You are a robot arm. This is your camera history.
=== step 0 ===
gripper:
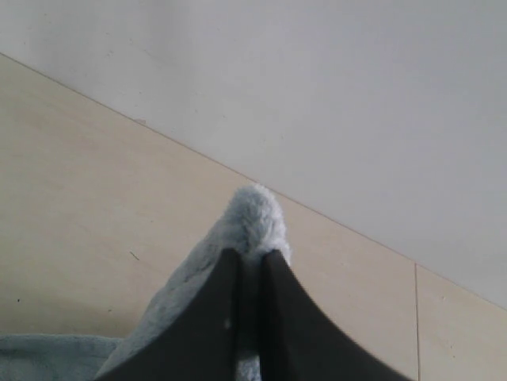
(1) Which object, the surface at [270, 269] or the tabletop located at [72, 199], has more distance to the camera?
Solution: The tabletop located at [72, 199] is further.
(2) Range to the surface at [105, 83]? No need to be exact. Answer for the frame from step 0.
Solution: The depth is 69 cm.
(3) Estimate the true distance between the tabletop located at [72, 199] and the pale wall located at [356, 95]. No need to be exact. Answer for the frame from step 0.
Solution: That's roughly 44 cm.
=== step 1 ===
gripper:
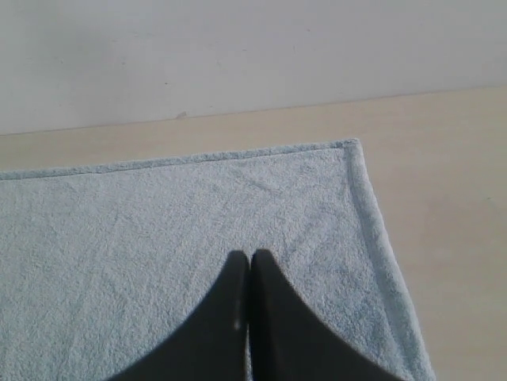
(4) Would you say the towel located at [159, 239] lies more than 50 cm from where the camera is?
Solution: No
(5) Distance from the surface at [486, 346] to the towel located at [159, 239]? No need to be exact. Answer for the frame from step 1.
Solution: Best guess: 31 cm.
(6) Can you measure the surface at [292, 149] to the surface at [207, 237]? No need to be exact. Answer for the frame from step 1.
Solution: It comes to 19 cm.
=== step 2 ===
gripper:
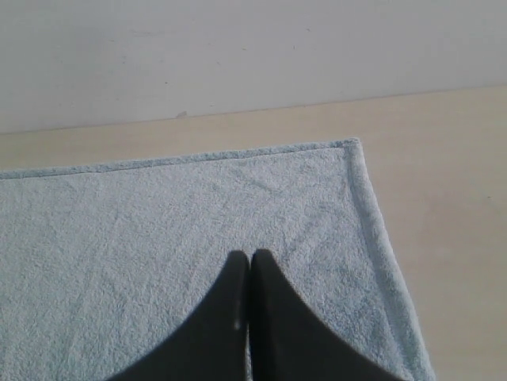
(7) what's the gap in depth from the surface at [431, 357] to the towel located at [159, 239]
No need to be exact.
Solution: It's 14 cm deeper.
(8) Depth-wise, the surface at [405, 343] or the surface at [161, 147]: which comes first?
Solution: Looks like the surface at [405, 343].
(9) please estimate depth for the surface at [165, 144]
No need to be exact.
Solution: I'd estimate 62 cm.
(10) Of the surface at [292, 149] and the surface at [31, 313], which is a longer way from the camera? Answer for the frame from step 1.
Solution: The surface at [292, 149] is further away.
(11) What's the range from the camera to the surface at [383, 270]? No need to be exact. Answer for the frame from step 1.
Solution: That's 34 cm.
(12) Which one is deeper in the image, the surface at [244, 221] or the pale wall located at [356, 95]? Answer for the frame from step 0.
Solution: The pale wall located at [356, 95] sits farther back.
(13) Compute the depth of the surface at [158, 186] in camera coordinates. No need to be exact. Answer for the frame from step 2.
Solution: About 51 cm from the camera.
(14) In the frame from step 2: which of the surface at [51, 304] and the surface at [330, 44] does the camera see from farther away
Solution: The surface at [330, 44] is further away.
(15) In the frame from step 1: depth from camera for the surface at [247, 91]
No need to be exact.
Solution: Roughly 67 cm from the viewpoint.
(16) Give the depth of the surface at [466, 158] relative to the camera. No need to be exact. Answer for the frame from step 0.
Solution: Somewhere near 58 cm.
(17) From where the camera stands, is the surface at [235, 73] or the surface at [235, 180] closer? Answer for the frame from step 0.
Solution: The surface at [235, 73] is nearer the lens.
